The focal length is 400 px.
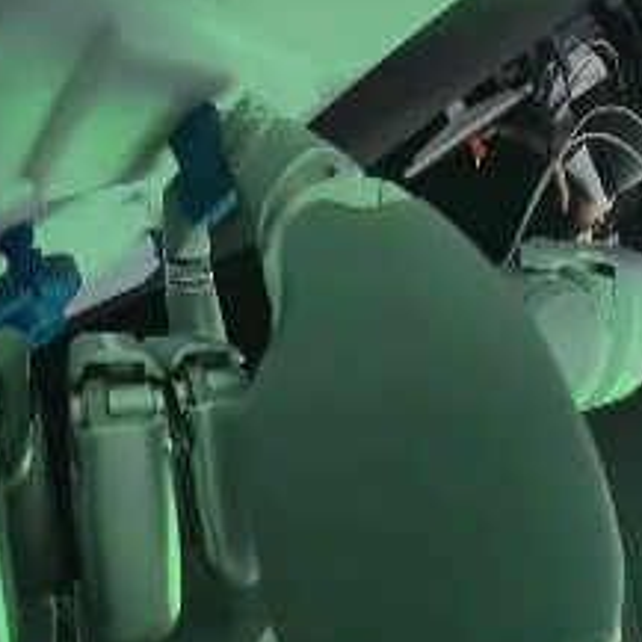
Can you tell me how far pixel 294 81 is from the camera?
0.500 ft

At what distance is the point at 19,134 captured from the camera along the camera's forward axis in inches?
3.03

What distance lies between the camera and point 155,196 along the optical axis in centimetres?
17.6

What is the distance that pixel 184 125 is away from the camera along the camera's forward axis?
0.13 m

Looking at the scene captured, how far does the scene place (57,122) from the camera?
0.269 feet

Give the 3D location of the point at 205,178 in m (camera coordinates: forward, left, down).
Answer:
(0.127, 0.039, -0.038)

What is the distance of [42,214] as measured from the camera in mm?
117

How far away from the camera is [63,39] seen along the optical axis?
0.06m

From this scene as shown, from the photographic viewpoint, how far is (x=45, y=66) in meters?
0.07

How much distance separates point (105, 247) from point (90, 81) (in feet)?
0.42

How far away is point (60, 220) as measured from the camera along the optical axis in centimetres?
13.0

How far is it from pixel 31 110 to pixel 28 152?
0.01 m

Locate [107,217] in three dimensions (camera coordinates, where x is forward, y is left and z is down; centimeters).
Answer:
(16.0, 9.5, -3.7)

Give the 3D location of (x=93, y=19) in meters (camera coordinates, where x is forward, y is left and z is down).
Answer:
(0.065, 0.047, -0.051)
